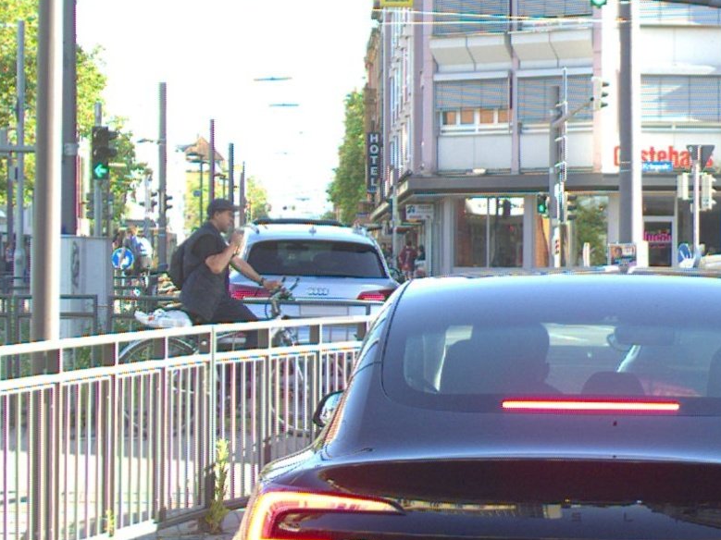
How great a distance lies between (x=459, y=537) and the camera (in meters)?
6.88

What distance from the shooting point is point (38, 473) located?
1198cm

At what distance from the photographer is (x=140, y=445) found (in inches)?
519

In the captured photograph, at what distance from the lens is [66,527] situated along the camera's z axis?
12401 mm

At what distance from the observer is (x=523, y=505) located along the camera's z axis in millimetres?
6922

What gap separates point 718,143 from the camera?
251 feet

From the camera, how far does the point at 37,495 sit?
12.0 metres

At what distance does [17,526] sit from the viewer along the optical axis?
38.6 ft

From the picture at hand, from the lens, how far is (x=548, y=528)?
22.7 feet
